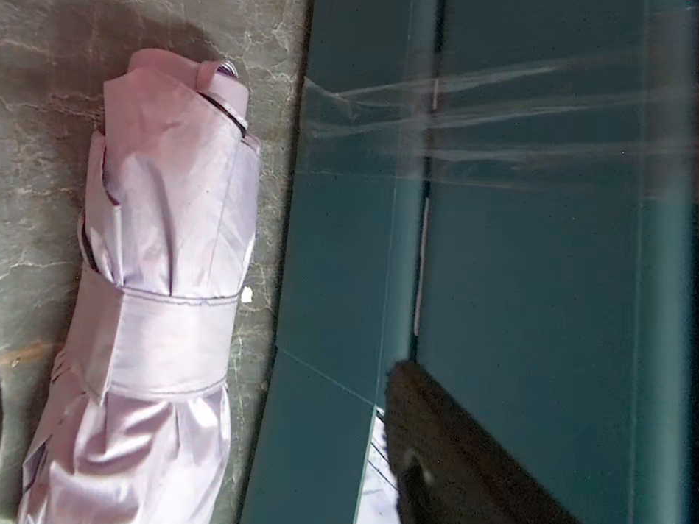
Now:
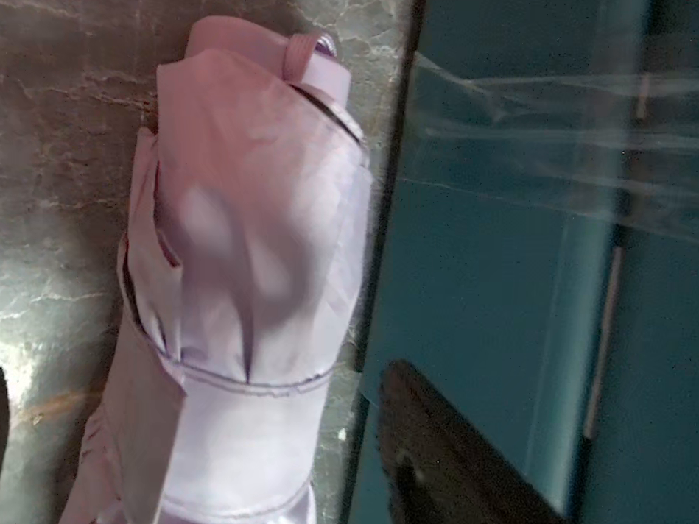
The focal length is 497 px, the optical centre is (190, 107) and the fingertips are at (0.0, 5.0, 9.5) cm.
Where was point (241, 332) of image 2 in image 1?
[166, 260]
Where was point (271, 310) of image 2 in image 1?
[185, 243]
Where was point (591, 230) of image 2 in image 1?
[410, 188]
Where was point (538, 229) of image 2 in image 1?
[379, 193]
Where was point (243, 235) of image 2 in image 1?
[164, 189]
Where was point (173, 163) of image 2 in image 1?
[115, 143]
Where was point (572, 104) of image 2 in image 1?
[396, 103]
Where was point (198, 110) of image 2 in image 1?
[131, 105]
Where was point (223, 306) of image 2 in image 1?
[152, 241]
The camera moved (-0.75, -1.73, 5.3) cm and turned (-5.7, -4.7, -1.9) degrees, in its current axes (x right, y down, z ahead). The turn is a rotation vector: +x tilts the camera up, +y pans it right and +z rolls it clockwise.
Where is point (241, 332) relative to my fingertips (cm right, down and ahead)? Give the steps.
In image 1: (166, 260)
Lens distortion: small
Without the rotation = (166, 260) rotated by (5.7, 4.7, 1.9) degrees = (203, 207)
Parallax in y = 207 - 332 = -125 px
Pixels from centre = 207 - 107 = 100 px
Depth = (focal length × move down - pixels from centre × move ahead) / parallax = (497 × (-1.73) - 100 × 5.3) / (-125) = (-859.81 - 530) / (-125) = -1389.81 / (-125) = 11.1 cm
Right of the camera ≈ 1.2 cm
Down from the camera ≈ 4.7 cm
From the fingertips = (right, down, depth) - fingertips = (1.2, 4.7, 11.1) - (0.0, 5.0, 9.5) = (1.2, -0.3, 1.6) cm
Between the fingers? no
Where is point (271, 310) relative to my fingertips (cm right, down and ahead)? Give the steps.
In image 1: (185, 243)
Lens distortion: small
Without the rotation = (185, 243) rotated by (5.7, 4.7, 1.9) degrees = (222, 192)
Parallax in y = 192 - 310 = -118 px
Pixels from centre = 192 - 107 = 85 px
Depth = (focal length × move down - pixels from centre × move ahead) / parallax = (497 × (-1.73) - 85 × 5.3) / (-118) = (-859.81 - 450.5) / (-118) = -1310.31 / (-118) = 11.1 cm
Right of the camera ≈ 1.8 cm
Down from the camera ≈ 4.3 cm
From the fingertips = (right, down, depth) - fingertips = (1.8, 4.3, 11.1) - (0.0, 5.0, 9.5) = (1.8, -0.7, 1.6) cm
Between the fingers? no
